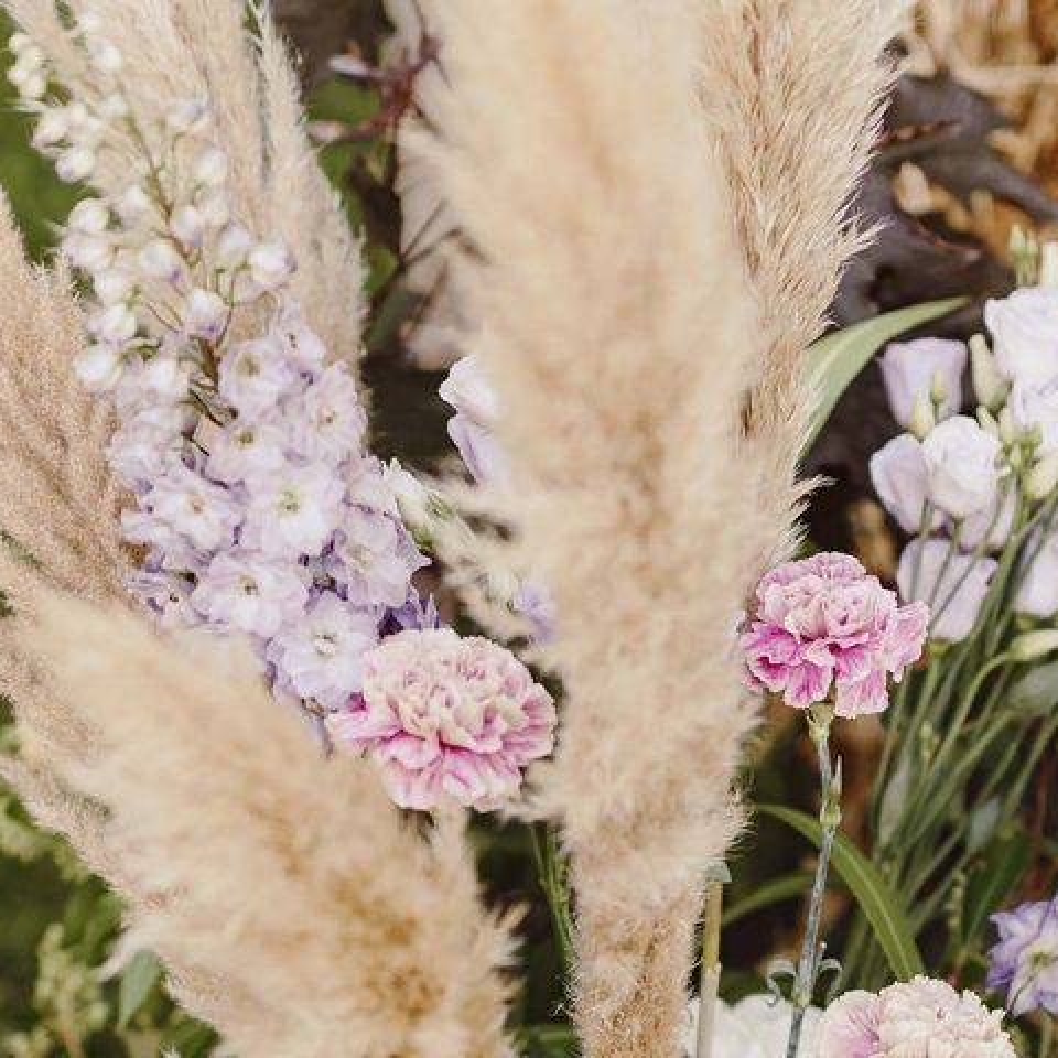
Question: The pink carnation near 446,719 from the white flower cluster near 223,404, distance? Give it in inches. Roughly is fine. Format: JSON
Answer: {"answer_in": 5}

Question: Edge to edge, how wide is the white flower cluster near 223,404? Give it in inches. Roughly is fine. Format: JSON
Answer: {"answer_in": 3}

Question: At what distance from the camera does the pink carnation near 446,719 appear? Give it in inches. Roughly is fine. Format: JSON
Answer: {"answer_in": 30}

